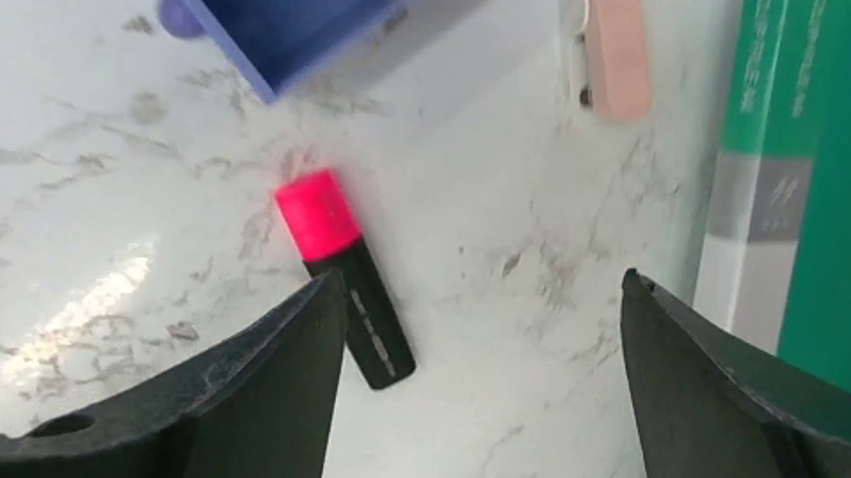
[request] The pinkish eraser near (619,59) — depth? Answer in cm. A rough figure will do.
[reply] 30
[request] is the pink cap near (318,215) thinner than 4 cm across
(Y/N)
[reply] Y
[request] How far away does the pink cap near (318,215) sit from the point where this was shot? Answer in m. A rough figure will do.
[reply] 0.29
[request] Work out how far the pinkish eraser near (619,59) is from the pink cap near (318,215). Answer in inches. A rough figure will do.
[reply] 6
